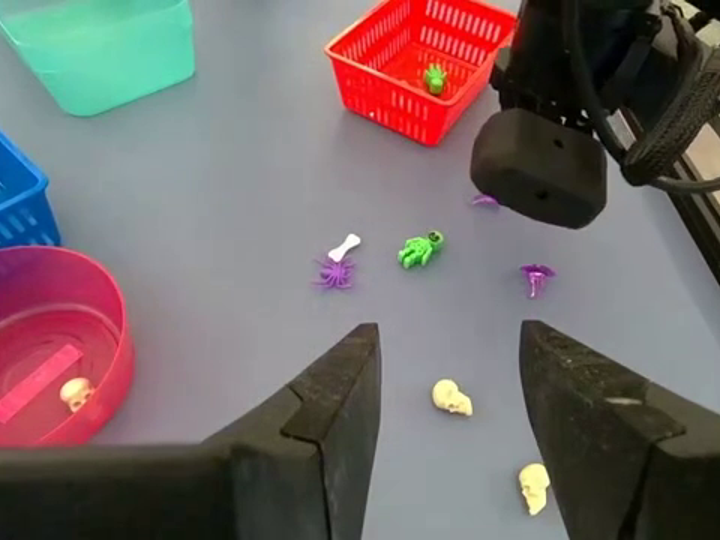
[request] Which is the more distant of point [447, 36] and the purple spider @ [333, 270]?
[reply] Point [447, 36], it's more distant.
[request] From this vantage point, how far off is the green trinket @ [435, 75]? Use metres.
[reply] Somewhere near 0.437 meters.
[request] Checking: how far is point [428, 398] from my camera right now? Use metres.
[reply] Close to 0.285 meters.
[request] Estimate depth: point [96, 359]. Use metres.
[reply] Looks like 0.291 meters.
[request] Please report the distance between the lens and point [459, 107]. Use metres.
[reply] 0.386 meters or so.
